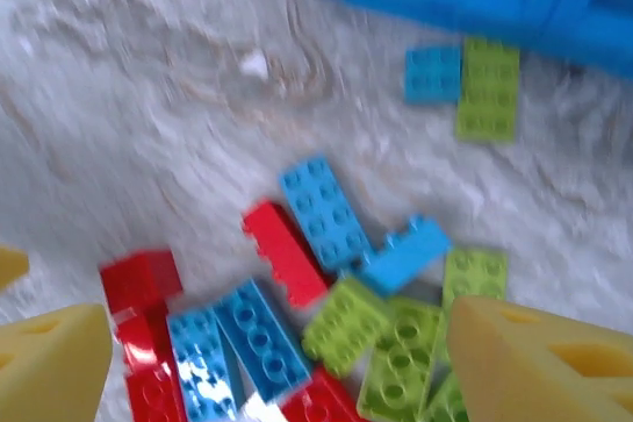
### L/R offset to the light blue brick at <322, 209> from the tips? Tell me briefly.
2.8cm right or so.

### How much space is there between your fingertips and the blue bin at <523, 9>? Tell me briefly.
Around 20.9cm, I'd say.

### Forward distance along the approach axis, fingertips to the light blue brick at <322, 209>? Tell me briefly.
About 15.8cm.

### What lateral and vertical jog brings the TCP onto the line toward the stray green brick at <446, 410>? Tell me briefly.
I'd say 8.9cm right and 14.9cm down.

### Looking at the gripper, is the lime green lego at <353, 317> off to its left or its right? Tell me briefly.
right

### How far should the end effector advance along its axis to be level with the lime green lego at <353, 317>? Tell me briefly.
Close to 10.5cm.

